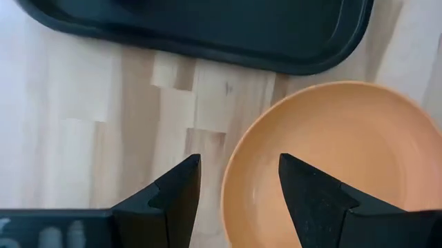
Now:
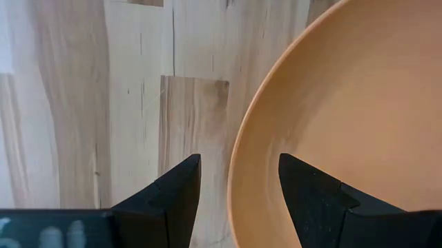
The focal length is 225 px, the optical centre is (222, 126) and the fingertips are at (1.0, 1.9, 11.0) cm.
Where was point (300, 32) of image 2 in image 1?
[266, 109]
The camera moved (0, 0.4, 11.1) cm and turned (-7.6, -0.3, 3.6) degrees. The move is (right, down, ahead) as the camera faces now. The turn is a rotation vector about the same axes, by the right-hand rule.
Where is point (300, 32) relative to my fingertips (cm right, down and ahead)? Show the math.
Same point in image 1: (266, 109)
Lens distortion: small
Corrected for the turn = (266, 109) rotated by (7.6, 0.3, -3.6) degrees = (266, 76)
Parallax in y = 76 − 32 = 44 px
Pixels from centre = 76 − 126 = -50 px
Depth = (focal length × move down − pixels from centre × move ahead) ÷ parallax = (225 × 0.4 − (-50) × 11.1) ÷ 44 = (90 − (-555)) ÷ 44 = 645 ÷ 44 = 14.7 cm
Right of the camera = (x − centre x) × depth ÷ focal length = (300 − 222) × 14.7 ÷ 225 = 5.1 cm
Down from the camera = (y − centre y) × depth ÷ focal length = (32 − 126) × 14.7 ÷ 225 = -6.1 cm
From the fingertips = (right, down, depth) − fingertips = (5.1, -6.1, 14.7) − (1.0, 1.9, 11.0) = (4.1, -8.0, 3.7) cm
Between the fingers? no
